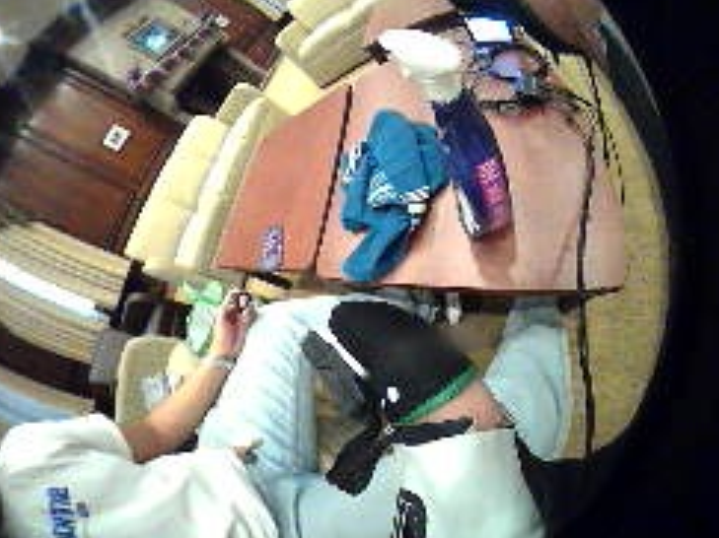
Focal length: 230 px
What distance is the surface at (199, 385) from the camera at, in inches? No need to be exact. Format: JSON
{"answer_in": 14}
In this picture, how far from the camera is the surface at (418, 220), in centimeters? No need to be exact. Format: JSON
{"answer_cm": 42}
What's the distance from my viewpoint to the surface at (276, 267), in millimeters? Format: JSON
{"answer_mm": 633}
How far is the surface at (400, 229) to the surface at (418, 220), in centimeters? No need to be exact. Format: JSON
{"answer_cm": 4}
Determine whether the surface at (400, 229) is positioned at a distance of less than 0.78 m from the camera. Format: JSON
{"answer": true}
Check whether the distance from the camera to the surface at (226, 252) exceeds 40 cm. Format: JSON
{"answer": true}
